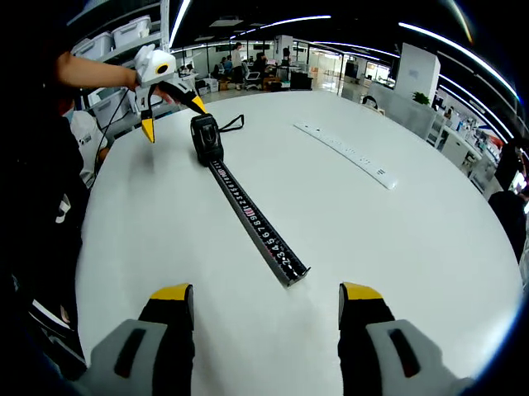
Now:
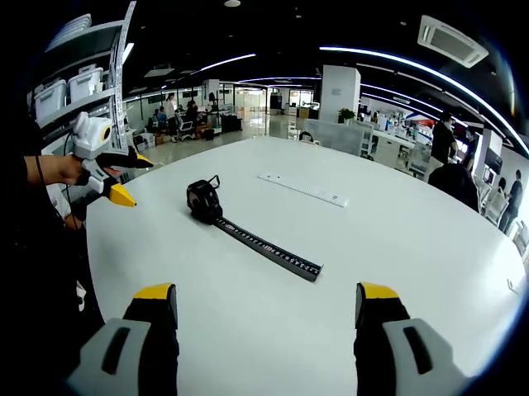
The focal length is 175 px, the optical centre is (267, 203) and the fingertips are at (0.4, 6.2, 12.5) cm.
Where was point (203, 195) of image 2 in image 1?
[199, 130]
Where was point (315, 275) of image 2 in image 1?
[292, 278]
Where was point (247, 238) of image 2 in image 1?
[233, 191]
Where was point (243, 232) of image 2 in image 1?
[233, 182]
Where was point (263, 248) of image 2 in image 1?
[243, 211]
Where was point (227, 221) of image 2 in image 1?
[223, 166]
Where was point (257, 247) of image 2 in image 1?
[237, 206]
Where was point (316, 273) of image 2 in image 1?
[295, 276]
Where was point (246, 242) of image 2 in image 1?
[229, 196]
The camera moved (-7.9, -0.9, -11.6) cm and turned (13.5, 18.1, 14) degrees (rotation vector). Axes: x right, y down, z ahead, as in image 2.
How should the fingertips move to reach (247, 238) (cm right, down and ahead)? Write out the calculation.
Same point in image 1: (233, 191)
Lens distortion: small
With the camera's turn undone = (233, 191) rotated by (-13.5, -18.1, -14) degrees = (172, 251)
Shift in x = 172 - 247 = -75 px
Pixels from centre = 172 - 267 = -95 px
Depth = (focal length · move right - pixels from centre · move ahead) / shift = (175 · (-7.9) - (-95) · (-11.6)) / (-75) = (-1382.5 - 1102) / (-75) = -2484.5 / (-75) = 33.1 cm
Right of the camera = (x - centre x) · depth / focal length = (247 - 267) · 33.1 / 175 = -3.8 cm
Down from the camera = (y - centre y) · depth / focal length = (238 - 203) · 33.1 / 175 = 6.6 cm
Offset = (right, down, depth) - fingertips = (-3.8, 6.6, 33.1) - (0.4, 6.2, 12.5) = (-4.2, 0.4, 20.6) cm
Between the fingers? no
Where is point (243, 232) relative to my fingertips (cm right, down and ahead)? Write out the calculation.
Same point in image 1: (233, 182)
Lens distortion: small
With the camera's turn undone = (233, 182) rotated by (-13.5, -18.1, -14) degrees = (170, 241)
Shift in x = 170 - 243 = -73 px
Pixels from centre = 170 - 267 = -97 px
Depth = (focal length · move right - pixels from centre · move ahead) / shift = (175 · (-7.9) - (-97) · (-11.6)) / (-73) = (-1382.5 - 1125.2) / (-73) = -2507.7 / (-73) = 34.4 cm
Right of the camera = (x - centre x) · depth / focal length = (243 - 267) · 34.4 / 175 = -4.7 cm
Down from the camera = (y - centre y) · depth / focal length = (232 - 203) · 34.4 / 175 = 5.7 cm
Offset = (right, down, depth) - fingertips = (-4.7, 5.7, 34.4) - (0.4, 6.2, 12.5) = (-5.1, -0.5, 21.9) cm
Between the fingers? no
